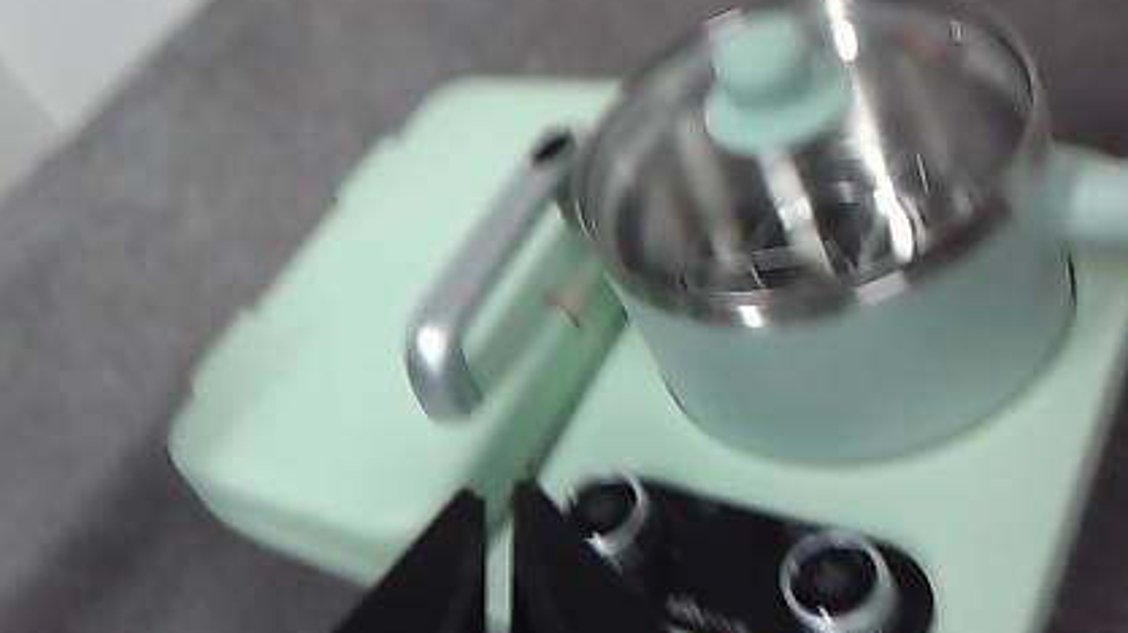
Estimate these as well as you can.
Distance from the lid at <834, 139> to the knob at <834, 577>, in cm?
14.4 centimetres.
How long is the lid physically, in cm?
15.3 centimetres.
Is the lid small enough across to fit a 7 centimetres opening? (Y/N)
N.
